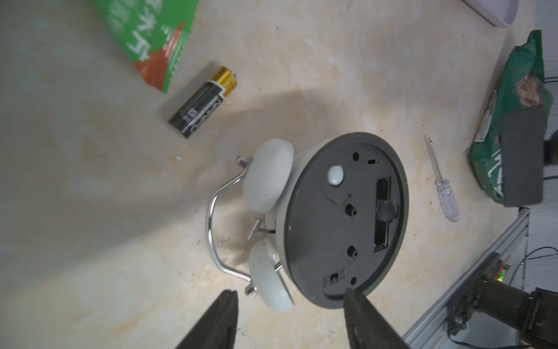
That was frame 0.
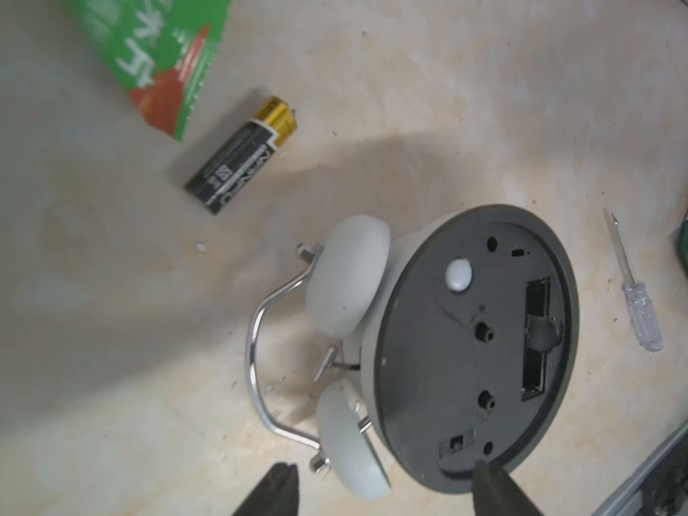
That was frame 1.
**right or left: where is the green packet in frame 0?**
left

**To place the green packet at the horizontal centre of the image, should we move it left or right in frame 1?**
right

